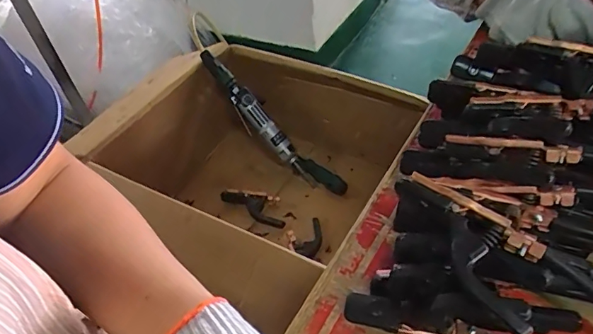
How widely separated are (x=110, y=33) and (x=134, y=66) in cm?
11.9

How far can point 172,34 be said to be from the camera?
170.7 cm

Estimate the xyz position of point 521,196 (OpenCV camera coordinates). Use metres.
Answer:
(0.166, 0.022, 0.347)

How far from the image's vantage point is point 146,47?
5.046 ft

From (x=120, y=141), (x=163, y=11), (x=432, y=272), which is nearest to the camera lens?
(x=432, y=272)

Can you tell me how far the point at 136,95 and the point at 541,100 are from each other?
710mm

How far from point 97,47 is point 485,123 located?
53.21 inches

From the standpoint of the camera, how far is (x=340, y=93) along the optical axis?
814 millimetres

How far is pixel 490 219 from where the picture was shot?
30.8 centimetres

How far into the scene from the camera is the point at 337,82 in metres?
0.798

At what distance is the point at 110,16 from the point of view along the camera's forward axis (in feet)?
4.663

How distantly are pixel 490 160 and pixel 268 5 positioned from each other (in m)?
1.463

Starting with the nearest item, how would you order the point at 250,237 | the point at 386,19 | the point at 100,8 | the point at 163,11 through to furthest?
the point at 250,237 → the point at 100,8 → the point at 163,11 → the point at 386,19

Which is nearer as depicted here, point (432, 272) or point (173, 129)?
point (432, 272)

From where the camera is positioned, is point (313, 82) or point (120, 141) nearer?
point (120, 141)

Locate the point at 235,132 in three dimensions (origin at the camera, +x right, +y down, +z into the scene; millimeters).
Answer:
(-123, -69, 941)

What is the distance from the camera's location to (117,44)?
1.486 m

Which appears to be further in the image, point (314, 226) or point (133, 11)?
point (133, 11)

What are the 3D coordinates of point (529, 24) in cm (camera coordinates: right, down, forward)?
(26.2, -16.0, 52.8)

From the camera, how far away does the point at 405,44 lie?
2.062 m

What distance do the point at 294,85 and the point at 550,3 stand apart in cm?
44.7

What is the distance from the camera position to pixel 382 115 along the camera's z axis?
0.794 meters

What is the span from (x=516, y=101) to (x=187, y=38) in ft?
5.095
